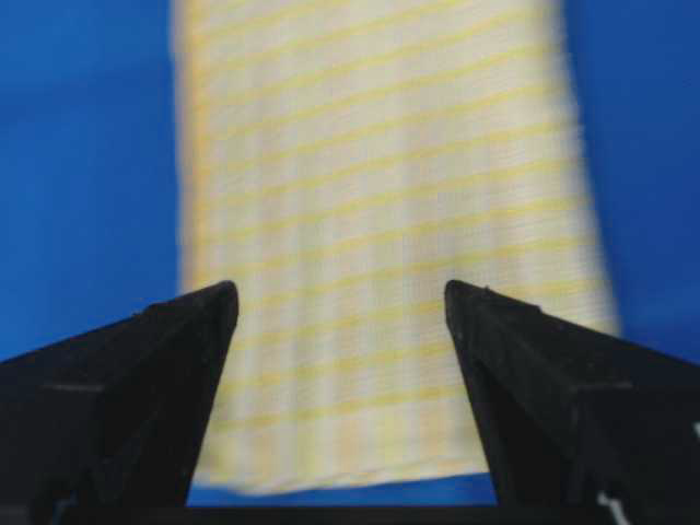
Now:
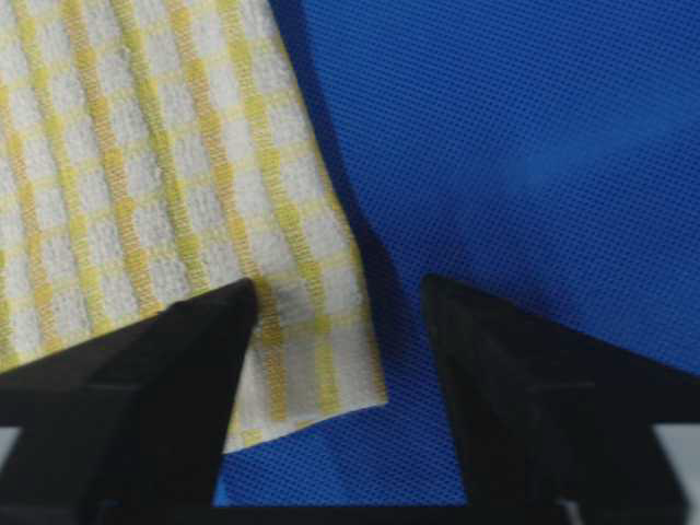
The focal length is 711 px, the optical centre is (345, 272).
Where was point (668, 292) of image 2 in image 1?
out of view
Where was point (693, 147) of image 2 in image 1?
out of view
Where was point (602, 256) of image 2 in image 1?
out of view
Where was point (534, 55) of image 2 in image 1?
out of view
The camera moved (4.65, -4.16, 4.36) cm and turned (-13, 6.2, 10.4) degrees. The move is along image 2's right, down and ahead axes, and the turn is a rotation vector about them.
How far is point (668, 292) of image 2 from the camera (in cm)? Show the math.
In image 1: out of view, so can't triangulate
Depth ≈ 15.8 cm
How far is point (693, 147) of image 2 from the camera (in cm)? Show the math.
In image 1: out of view, so can't triangulate
Depth ≈ 15.7 cm
